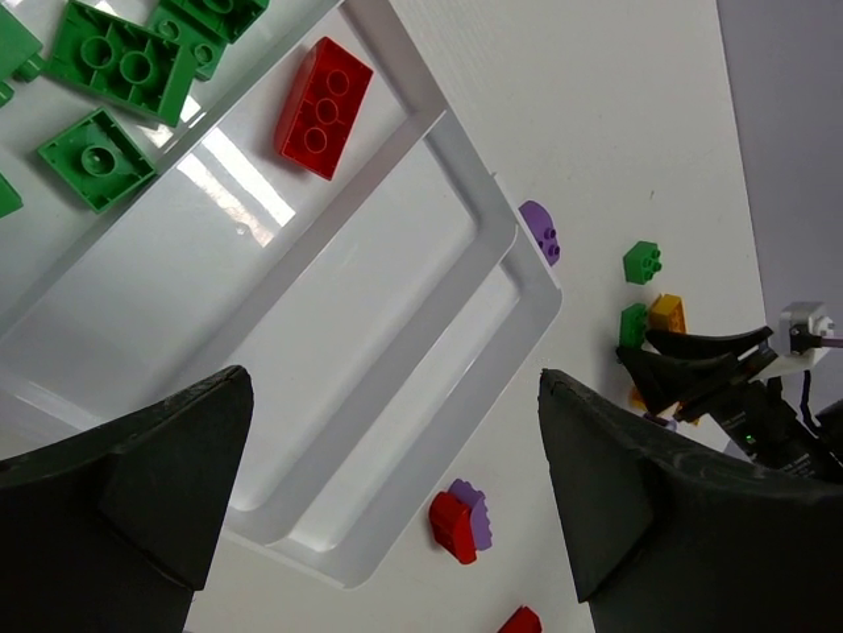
<question>How far is the green lego at (x=92, y=154) in front of your fingers, counting only the gripper's forward direction? A rough figure will do.</question>
<answer>0.11 m</answer>
<question>Test item: indicate whether the red lego at (x=332, y=79) is located left or right of the gripper.</question>
<answer>Left</answer>
<question>tcp to the purple lego at (x=461, y=488) along the approach axis, how far
A rough figure will do.</question>
<answer>0.09 m</answer>
<question>Checking alignment with the green lego at (x=92, y=154): does the arm go left or right?</question>
<answer>Left</answer>
<question>How far is the red lego at (x=332, y=79) in front of your fingers, counting only the gripper's forward direction? A rough figure will do.</question>
<answer>0.19 m</answer>
<question>Give me the side offset to the purple lego at (x=461, y=488), measured from the fingertips. A rough figure will do.</question>
<answer>0.05 m to the right</answer>
